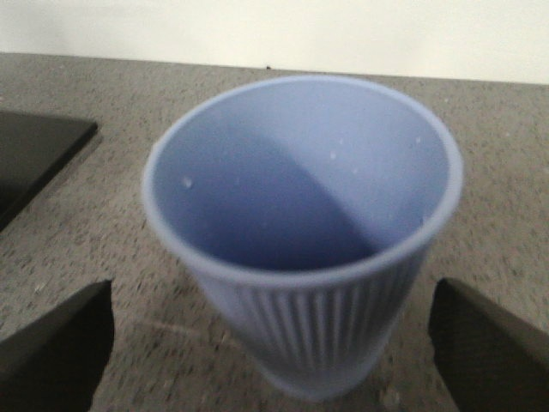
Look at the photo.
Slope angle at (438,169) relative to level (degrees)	75
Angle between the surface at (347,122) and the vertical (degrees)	13
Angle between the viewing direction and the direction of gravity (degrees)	44
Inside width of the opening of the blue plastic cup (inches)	3.0
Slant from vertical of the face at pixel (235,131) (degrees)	13
